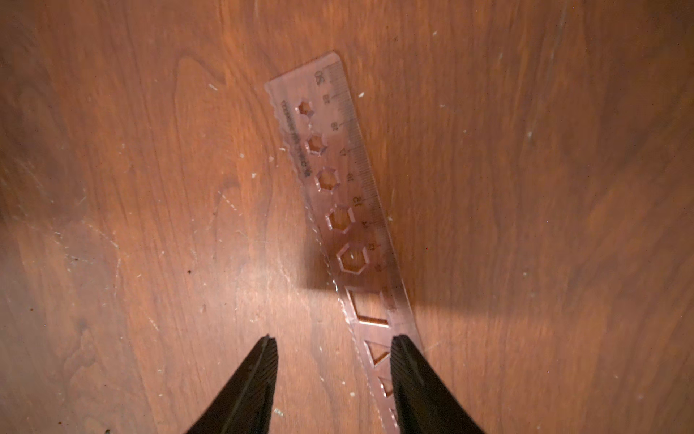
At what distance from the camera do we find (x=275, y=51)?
95 millimetres

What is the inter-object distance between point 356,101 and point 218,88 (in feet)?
0.191

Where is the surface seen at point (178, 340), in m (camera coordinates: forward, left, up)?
(0.137, 0.090, -0.066)

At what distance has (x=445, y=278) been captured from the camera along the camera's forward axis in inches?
4.27

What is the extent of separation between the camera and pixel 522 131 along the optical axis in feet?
0.299

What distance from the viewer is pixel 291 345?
12.8 centimetres

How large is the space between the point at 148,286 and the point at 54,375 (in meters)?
0.109

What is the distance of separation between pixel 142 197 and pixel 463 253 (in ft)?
0.497

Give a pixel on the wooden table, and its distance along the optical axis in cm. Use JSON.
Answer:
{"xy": [150, 188], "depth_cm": 11.6}

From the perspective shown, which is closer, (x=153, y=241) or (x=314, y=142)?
(x=314, y=142)

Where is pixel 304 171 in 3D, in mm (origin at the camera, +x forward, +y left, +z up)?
(105, 14, 17)

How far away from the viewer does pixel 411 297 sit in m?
0.112

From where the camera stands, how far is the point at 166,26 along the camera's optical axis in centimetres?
9.8

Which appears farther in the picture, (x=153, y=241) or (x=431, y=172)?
(x=153, y=241)

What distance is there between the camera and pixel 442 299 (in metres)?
0.111

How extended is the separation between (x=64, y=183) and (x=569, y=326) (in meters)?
0.248

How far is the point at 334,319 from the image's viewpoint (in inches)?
4.73

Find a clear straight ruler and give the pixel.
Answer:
[345,210]
